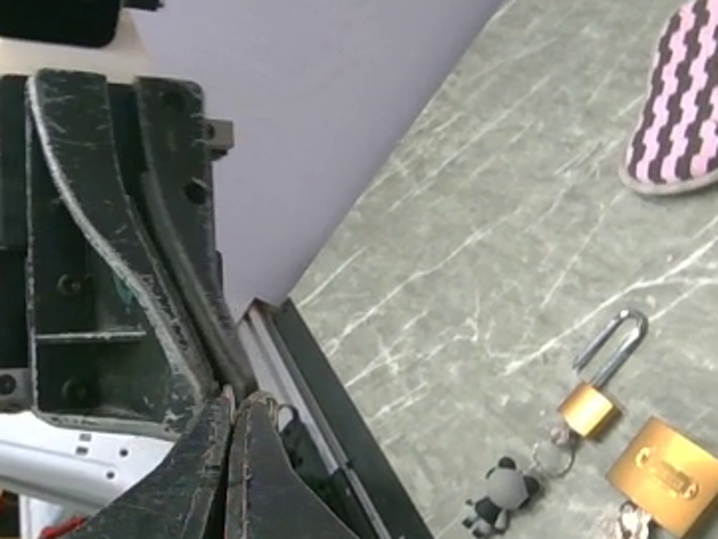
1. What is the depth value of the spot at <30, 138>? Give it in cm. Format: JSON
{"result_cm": 21.3}
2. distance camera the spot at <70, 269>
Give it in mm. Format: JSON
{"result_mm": 213}
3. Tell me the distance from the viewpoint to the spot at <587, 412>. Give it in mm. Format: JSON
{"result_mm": 495}
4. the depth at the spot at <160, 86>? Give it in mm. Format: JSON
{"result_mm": 229}
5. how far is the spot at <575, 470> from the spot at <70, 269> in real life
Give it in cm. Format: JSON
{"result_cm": 37.7}
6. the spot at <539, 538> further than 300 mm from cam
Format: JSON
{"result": true}
